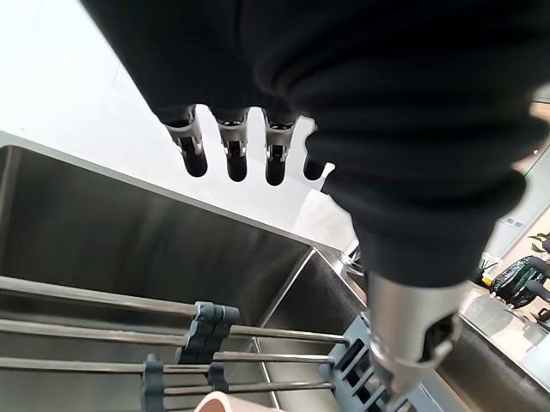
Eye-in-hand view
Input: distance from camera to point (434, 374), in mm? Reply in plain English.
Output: The range from the camera to point (434, 374) is 259 millimetres.
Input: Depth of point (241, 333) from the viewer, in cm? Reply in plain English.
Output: From the lens, point (241, 333) is about 24.2 centimetres away.
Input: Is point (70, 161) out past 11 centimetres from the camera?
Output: Yes
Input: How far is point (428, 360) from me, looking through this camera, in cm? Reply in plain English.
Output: Looking through the camera, point (428, 360) is about 7.6 centimetres away.
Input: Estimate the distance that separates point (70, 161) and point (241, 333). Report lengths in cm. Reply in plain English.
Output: Point (70, 161) and point (241, 333) are 23.9 centimetres apart.
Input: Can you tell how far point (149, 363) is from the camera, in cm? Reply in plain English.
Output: From where the picture was taken, point (149, 363) is about 18.7 centimetres away.
